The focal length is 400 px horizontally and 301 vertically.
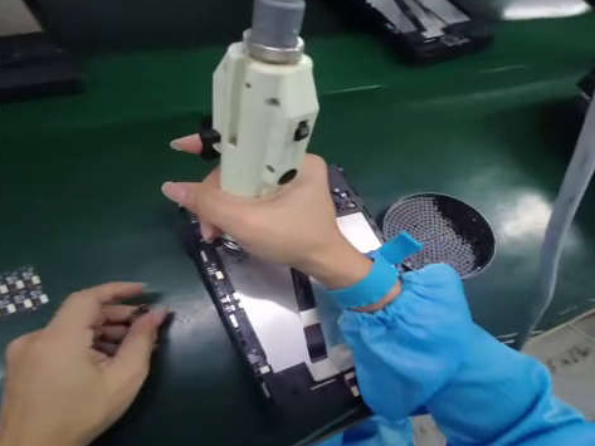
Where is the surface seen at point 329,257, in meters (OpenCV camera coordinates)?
(0.019, 0.026, 0.226)

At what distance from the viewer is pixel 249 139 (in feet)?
0.55

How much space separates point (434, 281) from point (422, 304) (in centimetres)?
2.1

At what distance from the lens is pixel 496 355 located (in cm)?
24.5

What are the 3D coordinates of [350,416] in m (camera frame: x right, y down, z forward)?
(0.041, 0.195, 0.295)

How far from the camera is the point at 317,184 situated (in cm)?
21.7

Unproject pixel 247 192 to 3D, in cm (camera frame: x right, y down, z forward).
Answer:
(-2.5, -2.0, 20.5)

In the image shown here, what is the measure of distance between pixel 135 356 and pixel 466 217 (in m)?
0.32

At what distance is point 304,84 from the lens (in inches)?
5.74

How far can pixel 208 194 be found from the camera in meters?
0.21

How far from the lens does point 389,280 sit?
241mm

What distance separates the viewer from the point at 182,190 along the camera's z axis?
0.22 metres

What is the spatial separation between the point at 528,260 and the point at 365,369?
10.07 inches

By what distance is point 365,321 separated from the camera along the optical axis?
0.805 feet

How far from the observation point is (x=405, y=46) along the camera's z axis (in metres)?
0.48
